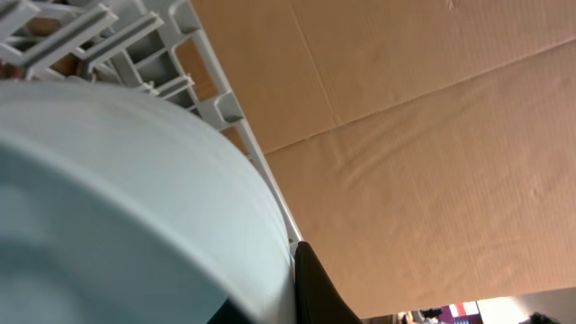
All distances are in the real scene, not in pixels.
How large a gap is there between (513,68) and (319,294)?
47.5 centimetres

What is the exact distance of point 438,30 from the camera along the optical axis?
39.8cm

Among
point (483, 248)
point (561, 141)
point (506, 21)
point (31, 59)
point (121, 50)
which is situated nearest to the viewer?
point (31, 59)

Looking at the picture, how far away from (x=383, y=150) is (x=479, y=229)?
214mm

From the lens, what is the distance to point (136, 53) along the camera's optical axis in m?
0.294

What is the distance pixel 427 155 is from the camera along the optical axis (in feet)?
1.517

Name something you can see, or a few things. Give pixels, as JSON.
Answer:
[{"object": "light blue cup", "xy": [118, 198]}]

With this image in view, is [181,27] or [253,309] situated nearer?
[253,309]

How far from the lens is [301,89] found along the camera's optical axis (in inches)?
18.40

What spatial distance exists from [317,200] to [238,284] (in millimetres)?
476

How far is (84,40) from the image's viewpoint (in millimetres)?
204

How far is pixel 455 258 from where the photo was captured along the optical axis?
52.0 centimetres

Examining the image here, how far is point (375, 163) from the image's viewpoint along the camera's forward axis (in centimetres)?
48.6

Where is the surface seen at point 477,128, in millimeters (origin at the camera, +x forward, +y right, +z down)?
(432, 286, -48)

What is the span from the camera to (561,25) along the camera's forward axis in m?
0.369

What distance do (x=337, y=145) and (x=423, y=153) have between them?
13.5 cm

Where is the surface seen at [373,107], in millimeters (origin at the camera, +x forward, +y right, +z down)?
(454, 138, -82)

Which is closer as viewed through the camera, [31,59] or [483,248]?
[31,59]
